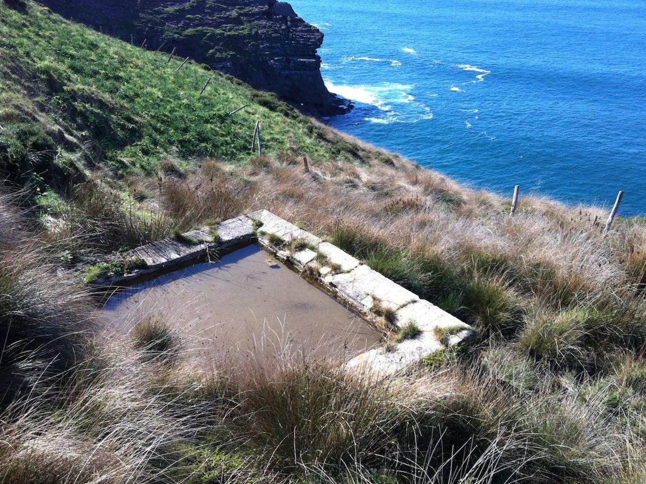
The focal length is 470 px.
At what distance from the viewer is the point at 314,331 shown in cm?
500

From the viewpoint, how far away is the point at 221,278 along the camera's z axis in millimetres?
5902

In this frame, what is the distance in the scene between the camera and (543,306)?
5708 mm

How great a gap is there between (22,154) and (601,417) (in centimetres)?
820

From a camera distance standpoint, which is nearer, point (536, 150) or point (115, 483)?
point (115, 483)

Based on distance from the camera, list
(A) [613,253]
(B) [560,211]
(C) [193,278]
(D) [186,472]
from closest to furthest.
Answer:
(D) [186,472] → (C) [193,278] → (A) [613,253] → (B) [560,211]

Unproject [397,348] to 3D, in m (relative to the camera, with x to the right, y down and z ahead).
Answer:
(0.73, 1.04, 4.62)

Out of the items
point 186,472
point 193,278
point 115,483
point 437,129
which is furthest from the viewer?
point 437,129

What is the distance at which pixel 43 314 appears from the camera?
12.4 feet

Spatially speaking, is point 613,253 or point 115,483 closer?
point 115,483

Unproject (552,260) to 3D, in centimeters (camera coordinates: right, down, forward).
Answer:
(314, 25, 646)

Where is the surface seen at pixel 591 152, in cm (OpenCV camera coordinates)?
(2007, -671, 3533)

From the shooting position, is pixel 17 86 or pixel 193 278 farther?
pixel 17 86

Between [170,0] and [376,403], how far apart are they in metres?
50.3

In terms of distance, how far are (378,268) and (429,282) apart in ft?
2.21

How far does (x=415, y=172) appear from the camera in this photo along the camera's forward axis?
2110 centimetres

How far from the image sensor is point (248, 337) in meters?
4.72

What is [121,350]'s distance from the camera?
12.3ft

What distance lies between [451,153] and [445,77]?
24.8 meters

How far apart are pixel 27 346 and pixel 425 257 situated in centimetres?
463

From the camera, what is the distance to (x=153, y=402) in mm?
3147

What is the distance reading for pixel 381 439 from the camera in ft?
10.5

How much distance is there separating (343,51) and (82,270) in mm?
71462
